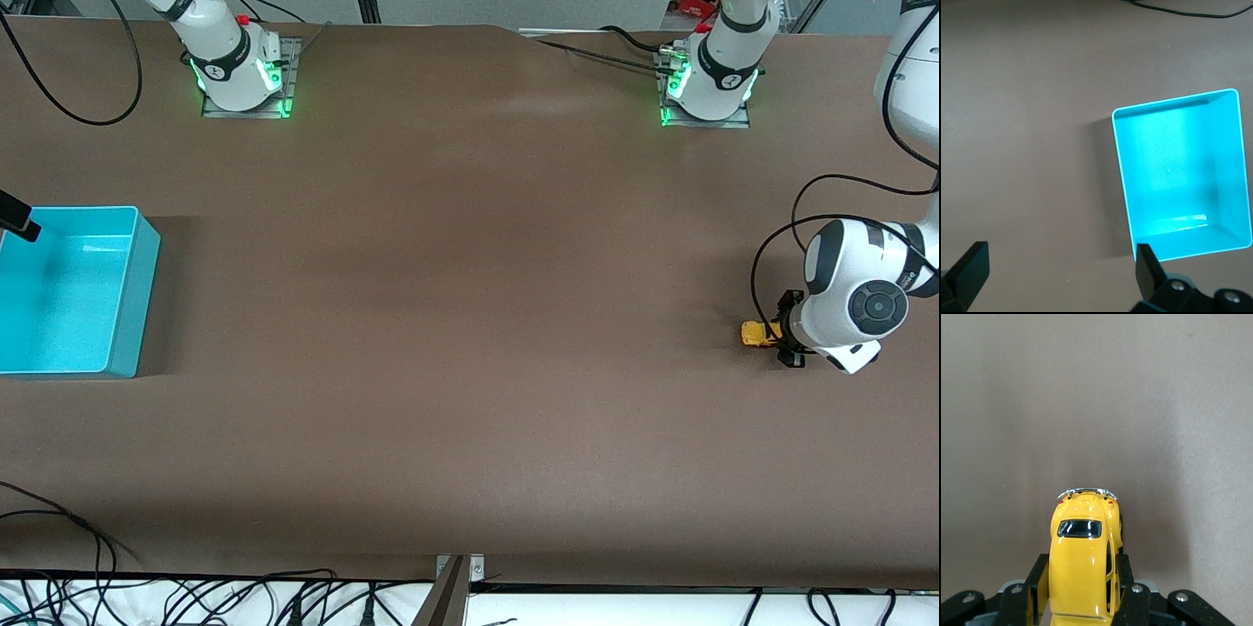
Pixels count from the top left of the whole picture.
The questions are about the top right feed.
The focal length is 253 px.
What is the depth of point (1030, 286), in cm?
62.5
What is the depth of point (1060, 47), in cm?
55.1
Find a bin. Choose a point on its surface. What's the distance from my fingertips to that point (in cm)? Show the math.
Where the fingertips would meet: pixel (1065, 248), depth ≈ 16.4 cm
Bin: pixel (1196, 243), depth ≈ 54.2 cm
Forward = object depth - fingertip depth = 54.2 - 16.4 = 37.8 cm
Right of the fingertips ≈ 26.0 cm
Down from the fingertips ≈ 12.8 cm
Distance = sqrt(forward^2 + right^2 + down^2) = sqrt(37.8^2 + 26.0^2 + 12.8^2) = 47.6 cm
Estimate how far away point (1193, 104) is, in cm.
55.6
